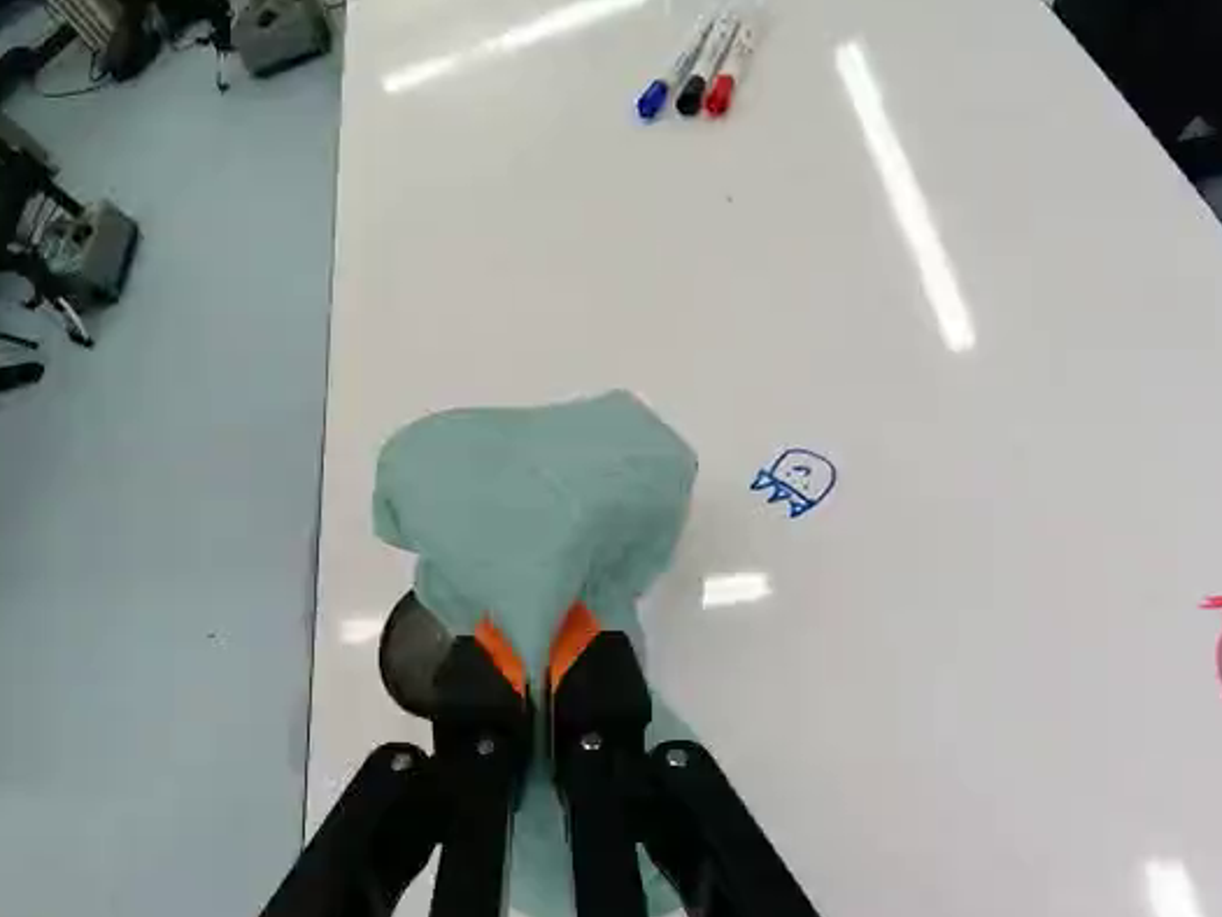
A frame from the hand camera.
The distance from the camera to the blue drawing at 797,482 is 33cm.
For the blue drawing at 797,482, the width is 4cm.
